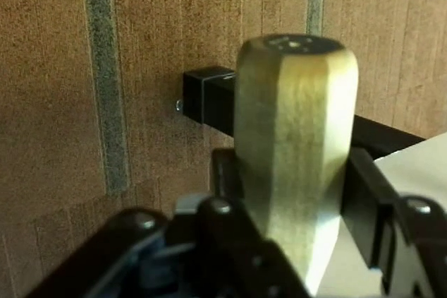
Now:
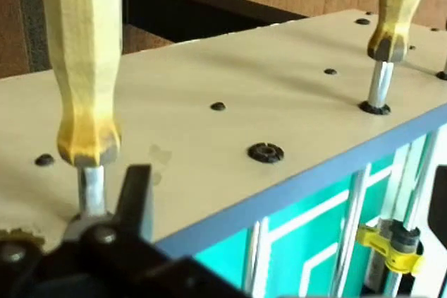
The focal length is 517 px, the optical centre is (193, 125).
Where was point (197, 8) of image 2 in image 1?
hidden
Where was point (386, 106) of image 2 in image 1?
out of view
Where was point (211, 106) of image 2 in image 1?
out of view
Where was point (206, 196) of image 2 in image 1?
out of view
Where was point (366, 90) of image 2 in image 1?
out of view
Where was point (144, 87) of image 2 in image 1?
hidden
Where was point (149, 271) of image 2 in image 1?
on the gripper
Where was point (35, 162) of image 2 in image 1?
out of view
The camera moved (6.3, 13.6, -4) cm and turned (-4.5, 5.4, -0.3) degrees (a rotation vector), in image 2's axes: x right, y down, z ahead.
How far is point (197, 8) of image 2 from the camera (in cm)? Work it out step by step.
Match in image 1: hidden, so can't triangulate
Depth by eye ~ 99.2 cm
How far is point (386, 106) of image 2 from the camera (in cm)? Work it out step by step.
Match in image 1: out of view, so can't triangulate
Depth by eye ~ 48.0 cm
